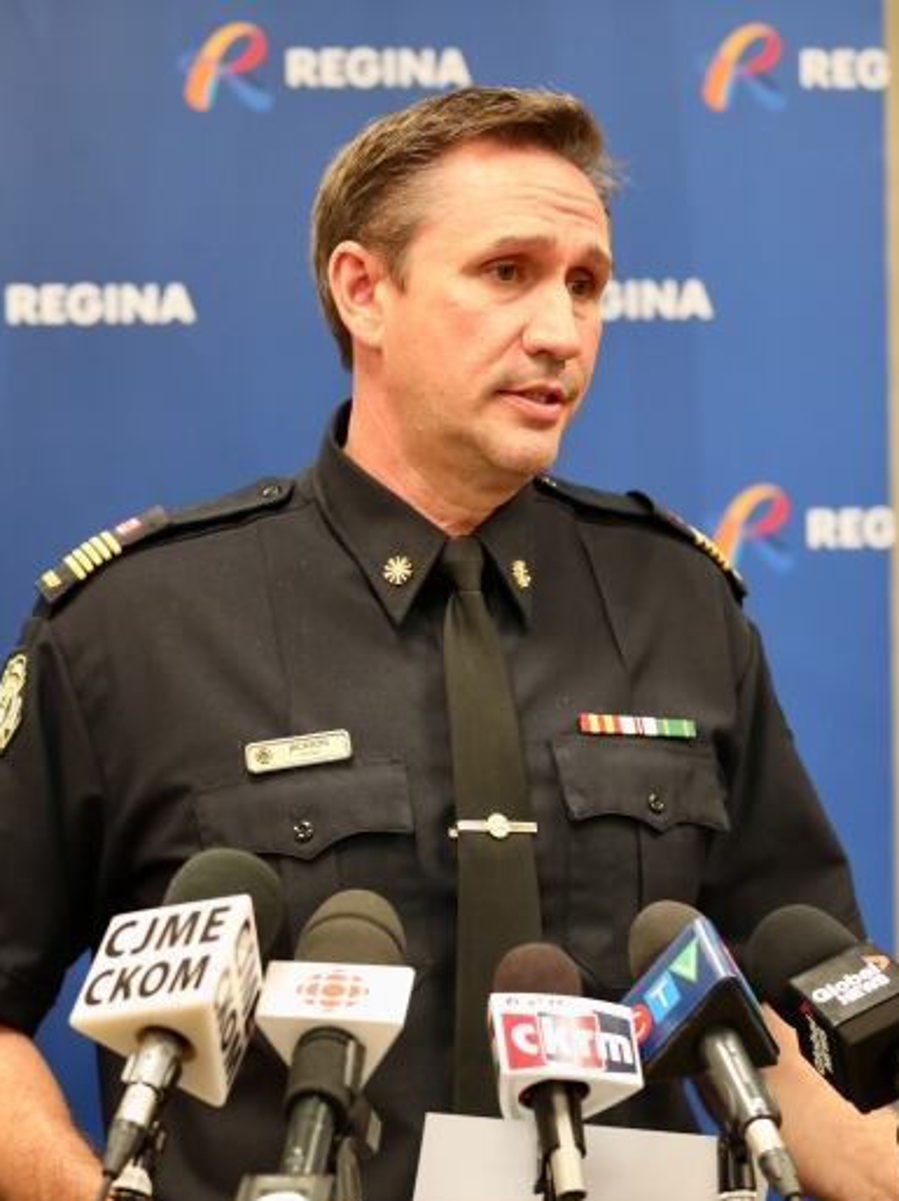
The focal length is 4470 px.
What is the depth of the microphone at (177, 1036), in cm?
253.5
